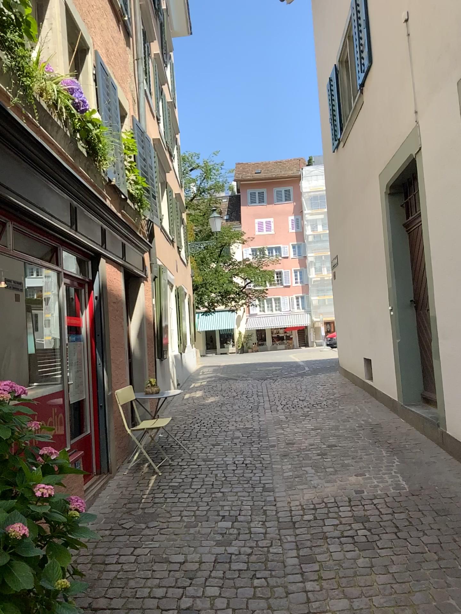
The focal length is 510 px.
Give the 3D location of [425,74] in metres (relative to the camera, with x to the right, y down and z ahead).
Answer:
(1.76, -2.10, 4.65)

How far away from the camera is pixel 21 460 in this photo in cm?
201

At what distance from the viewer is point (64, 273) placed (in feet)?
13.8

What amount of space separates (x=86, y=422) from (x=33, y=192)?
223cm

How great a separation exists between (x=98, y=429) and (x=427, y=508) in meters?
2.91

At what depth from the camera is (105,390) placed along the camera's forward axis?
4.99 meters

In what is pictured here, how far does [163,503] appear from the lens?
4.05m

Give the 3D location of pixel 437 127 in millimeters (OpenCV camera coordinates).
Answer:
(1822, -1581, 4543)

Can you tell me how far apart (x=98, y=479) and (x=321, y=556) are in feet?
7.50

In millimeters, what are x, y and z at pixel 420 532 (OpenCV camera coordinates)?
(1204, 1451, 3268)

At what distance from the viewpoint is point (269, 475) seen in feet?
15.2

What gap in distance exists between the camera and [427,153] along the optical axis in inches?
189

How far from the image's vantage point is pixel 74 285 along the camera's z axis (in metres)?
4.41

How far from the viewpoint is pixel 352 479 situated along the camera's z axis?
4.33m

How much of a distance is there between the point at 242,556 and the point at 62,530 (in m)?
1.45

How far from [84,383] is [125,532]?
1508mm

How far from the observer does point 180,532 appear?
11.6 feet
